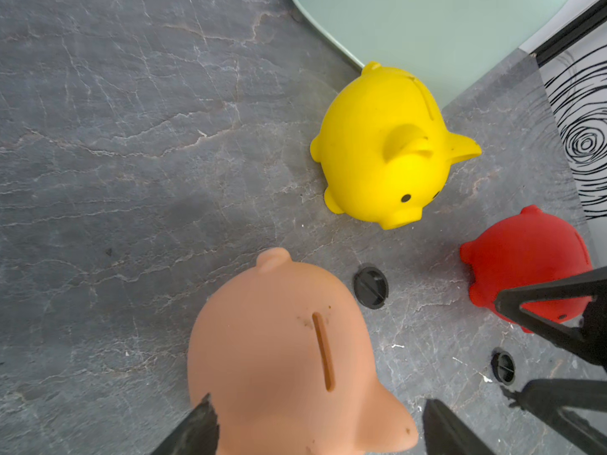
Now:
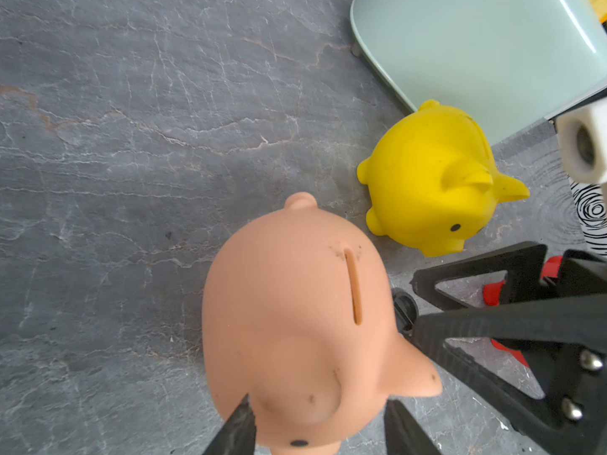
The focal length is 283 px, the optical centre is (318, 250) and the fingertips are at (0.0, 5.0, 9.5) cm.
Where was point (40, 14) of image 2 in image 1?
out of view
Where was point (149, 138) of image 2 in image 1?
[73, 155]
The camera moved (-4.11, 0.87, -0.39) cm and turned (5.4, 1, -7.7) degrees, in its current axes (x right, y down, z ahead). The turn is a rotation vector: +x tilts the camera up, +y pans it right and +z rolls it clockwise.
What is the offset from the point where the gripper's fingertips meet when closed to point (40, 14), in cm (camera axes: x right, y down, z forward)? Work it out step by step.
In image 1: out of view, so can't triangulate
Estimated depth ≈ 17.5 cm
Right of the camera ≈ -17.2 cm
Down from the camera ≈ -13.7 cm
From the fingertips = (right, down, depth) - fingertips = (-17.2, -13.7, 17.5) - (0.0, 5.0, 9.5) = (-17.2, -18.7, 8.0) cm
Between the fingers? no
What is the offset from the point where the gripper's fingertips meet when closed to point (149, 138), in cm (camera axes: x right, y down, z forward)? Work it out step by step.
In image 1: (73, 155)
Lens distortion: small
Corrected for the turn = (73, 155) rotated by (-5.4, -1, 7.7) degrees = (85, 151)
Shift in x = 85 - 149 = -64 px
Pixels from centre = 85 - 318 = -233 px
Depth = (focal length · move right - pixels from centre · move ahead) / shift = (283 · (-4.11) - (-233) · (-0.39)) / (-64) = (-1163.13 - 90.87) / (-64) = -1254 / (-64) = 19.6 cm
Right of the camera ≈ -11.8 cm
Down from the camera ≈ -7.2 cm
From the fingertips = (right, down, depth) - fingertips = (-11.8, -7.2, 19.6) - (0.0, 5.0, 9.5) = (-11.8, -12.2, 10.1) cm
Between the fingers? no
